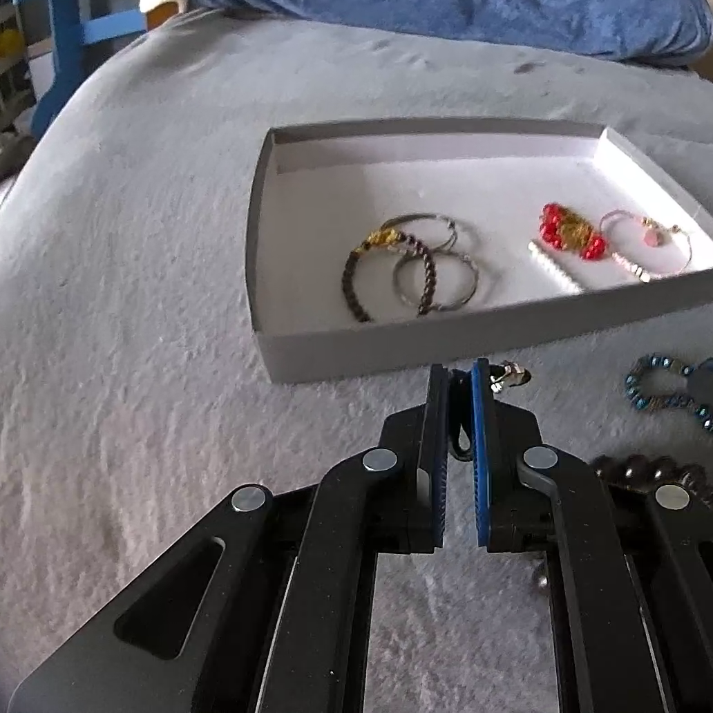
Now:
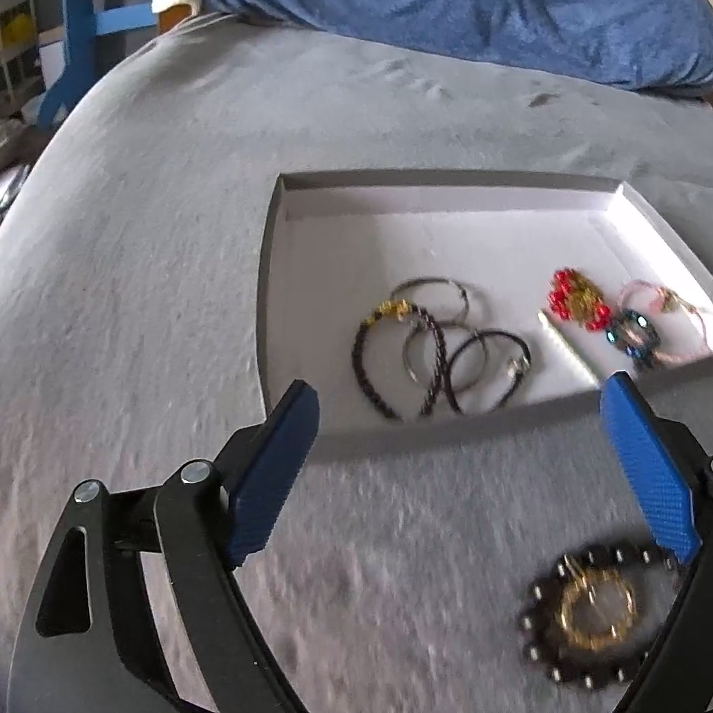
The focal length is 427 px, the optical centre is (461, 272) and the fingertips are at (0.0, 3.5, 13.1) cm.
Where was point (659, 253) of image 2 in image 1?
[646, 189]
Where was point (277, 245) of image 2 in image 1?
[268, 189]
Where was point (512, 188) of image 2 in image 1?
[499, 135]
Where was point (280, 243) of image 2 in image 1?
[272, 189]
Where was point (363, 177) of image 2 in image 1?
[350, 128]
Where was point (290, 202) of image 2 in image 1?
[281, 154]
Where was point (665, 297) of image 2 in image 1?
[654, 231]
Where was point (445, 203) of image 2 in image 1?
[433, 152]
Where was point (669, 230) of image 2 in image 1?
[655, 168]
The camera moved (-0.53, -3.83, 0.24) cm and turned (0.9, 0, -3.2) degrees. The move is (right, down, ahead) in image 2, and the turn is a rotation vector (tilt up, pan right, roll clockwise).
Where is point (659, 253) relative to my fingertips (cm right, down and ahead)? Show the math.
In image 1: (646, 189)
Lens distortion: too large to triangulate
Estimated depth: about 32.4 cm
Right of the camera: about 16.3 cm
Down from the camera: about -1.6 cm
From the fingertips = (right, down, depth) - fingertips = (16.3, -1.6, 32.4) - (0.0, 3.5, 13.1) = (16.3, -5.1, 19.3) cm
Is that point where the fingertips would close? no
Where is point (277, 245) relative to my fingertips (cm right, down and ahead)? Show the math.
In image 1: (268, 189)
Lens distortion: too large to triangulate
Estimated depth: about 24.2 cm
Right of the camera: about -11.2 cm
Down from the camera: about -1.6 cm
From the fingertips = (right, down, depth) - fingertips = (-11.2, -1.6, 24.2) - (0.0, 3.5, 13.1) = (-11.2, -5.1, 11.1) cm
Is that point where the fingertips would close? no
